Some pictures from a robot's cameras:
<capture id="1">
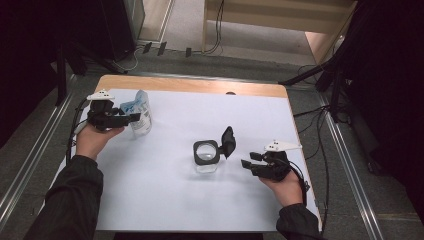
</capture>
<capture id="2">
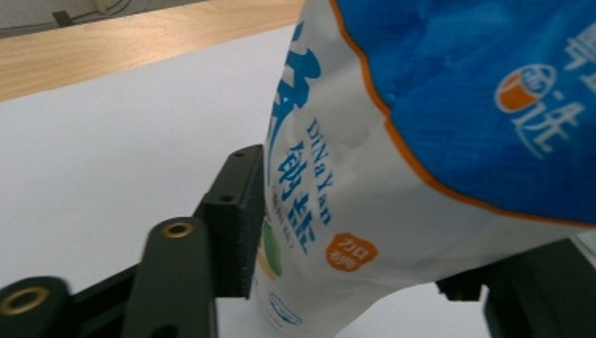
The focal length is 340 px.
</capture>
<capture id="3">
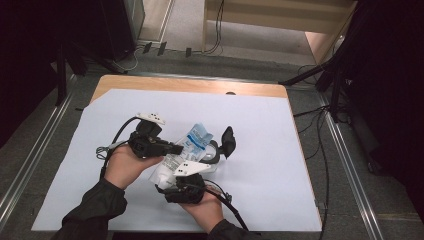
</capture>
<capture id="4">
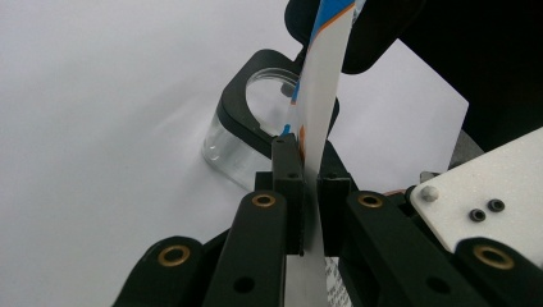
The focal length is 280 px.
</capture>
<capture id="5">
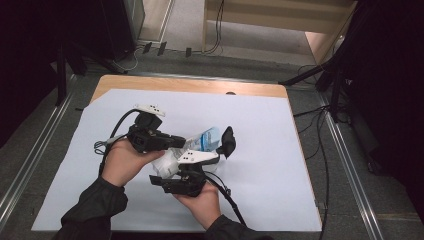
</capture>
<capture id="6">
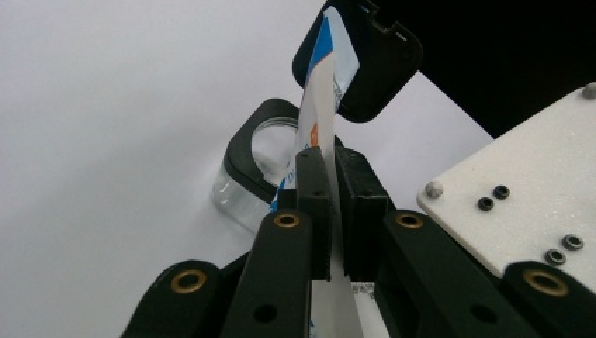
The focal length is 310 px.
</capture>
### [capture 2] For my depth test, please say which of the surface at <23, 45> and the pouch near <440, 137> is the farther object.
The surface at <23, 45>.

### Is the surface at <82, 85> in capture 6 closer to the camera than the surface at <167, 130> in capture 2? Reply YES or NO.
NO.

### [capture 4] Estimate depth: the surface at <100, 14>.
25.7 centimetres.

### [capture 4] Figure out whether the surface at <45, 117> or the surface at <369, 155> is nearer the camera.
The surface at <45, 117>.

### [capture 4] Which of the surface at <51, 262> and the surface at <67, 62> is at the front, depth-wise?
The surface at <51, 262>.

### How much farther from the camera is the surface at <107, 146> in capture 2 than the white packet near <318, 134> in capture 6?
9.3 centimetres.

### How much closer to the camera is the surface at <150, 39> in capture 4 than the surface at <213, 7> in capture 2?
8.8 centimetres.

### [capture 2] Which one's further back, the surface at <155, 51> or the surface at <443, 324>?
The surface at <155, 51>.

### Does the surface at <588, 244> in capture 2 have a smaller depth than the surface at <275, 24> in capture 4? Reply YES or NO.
YES.

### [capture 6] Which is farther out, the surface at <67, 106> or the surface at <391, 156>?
The surface at <391, 156>.

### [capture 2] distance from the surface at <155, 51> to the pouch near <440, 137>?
30.6 centimetres.

